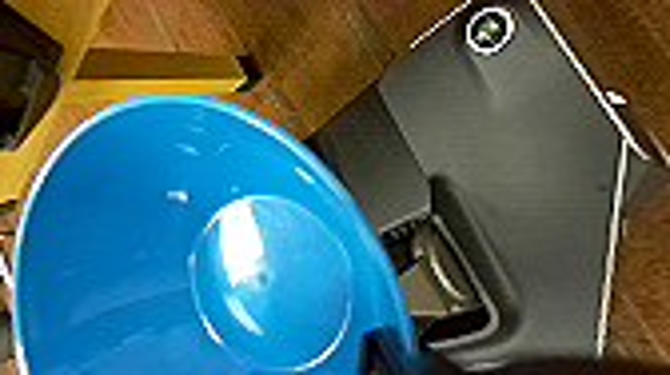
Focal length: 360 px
the spot at column 424, row 297 depth estimate: 43.3 centimetres
camera proximity the spot at column 500, row 213 vs the spot at column 297, row 325: The spot at column 297, row 325
the spot at column 476, row 45 distance from lens: 46.0 centimetres
